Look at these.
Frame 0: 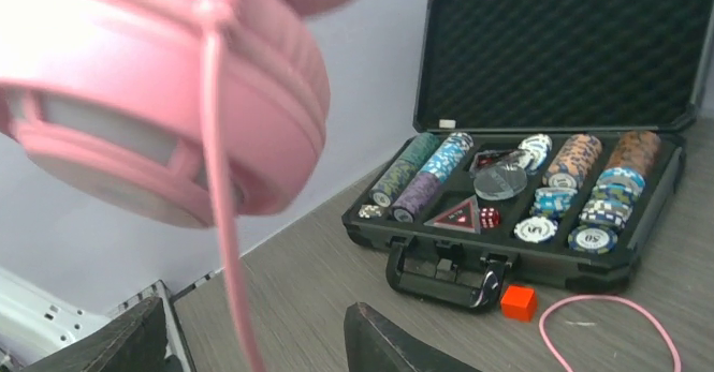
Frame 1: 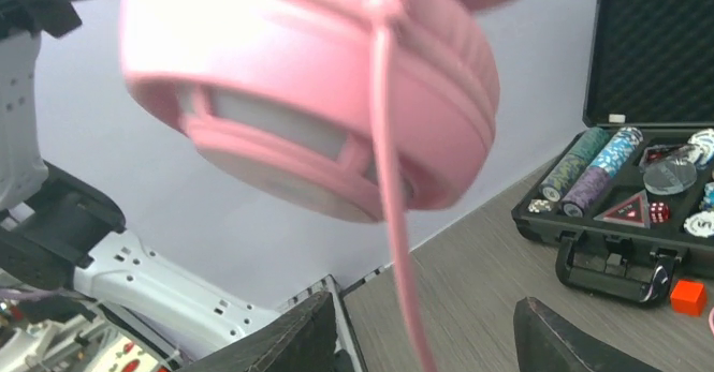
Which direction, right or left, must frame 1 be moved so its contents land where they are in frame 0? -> left
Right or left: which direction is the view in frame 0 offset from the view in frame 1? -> right
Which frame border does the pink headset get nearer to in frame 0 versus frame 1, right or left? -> left
